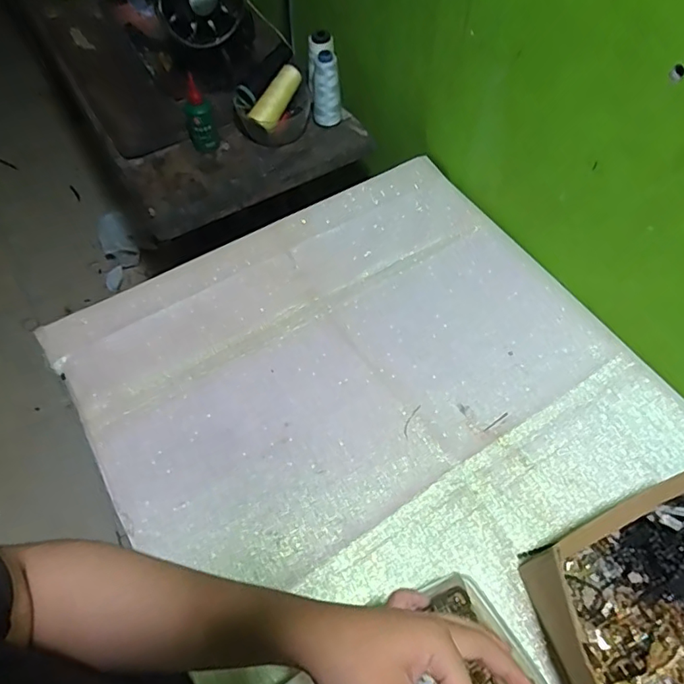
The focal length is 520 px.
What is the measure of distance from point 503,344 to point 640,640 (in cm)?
32.6

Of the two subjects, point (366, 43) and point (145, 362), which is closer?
point (145, 362)

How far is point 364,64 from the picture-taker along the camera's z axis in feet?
2.69

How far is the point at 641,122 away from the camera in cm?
48.6

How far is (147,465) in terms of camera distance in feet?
1.85

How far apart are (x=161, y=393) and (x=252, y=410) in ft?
0.37

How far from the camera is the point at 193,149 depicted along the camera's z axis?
824mm

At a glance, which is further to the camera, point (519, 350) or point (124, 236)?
point (124, 236)

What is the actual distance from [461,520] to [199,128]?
656mm

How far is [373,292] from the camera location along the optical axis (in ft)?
2.27

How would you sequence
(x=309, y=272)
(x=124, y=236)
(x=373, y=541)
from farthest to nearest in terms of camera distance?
(x=124, y=236)
(x=309, y=272)
(x=373, y=541)

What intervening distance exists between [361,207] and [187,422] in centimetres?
38.2

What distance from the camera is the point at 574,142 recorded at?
0.57 meters

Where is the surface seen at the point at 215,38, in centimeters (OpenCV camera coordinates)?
(-19.0, -45.4, 77.2)

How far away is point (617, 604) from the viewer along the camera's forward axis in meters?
0.48

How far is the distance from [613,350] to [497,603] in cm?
32.9

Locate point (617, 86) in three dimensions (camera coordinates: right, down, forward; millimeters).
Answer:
(263, -244, 492)

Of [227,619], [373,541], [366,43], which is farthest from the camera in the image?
[366,43]

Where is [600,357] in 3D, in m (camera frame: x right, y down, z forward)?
(0.313, 0.019, 0.623)

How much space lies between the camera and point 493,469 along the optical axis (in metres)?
0.56

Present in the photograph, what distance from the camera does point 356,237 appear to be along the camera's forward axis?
0.72 metres

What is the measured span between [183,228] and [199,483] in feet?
1.30

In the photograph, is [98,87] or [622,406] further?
[98,87]
